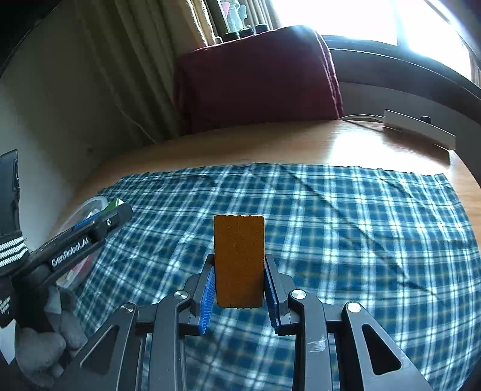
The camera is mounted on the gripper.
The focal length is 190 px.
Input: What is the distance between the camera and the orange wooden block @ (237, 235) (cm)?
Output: ~10.4 centimeters
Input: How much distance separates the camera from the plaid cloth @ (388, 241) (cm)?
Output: ~14.0 centimeters
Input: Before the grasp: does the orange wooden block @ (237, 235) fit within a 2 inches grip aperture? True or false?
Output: true
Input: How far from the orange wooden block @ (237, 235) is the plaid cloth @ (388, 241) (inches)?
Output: ~6.0 inches
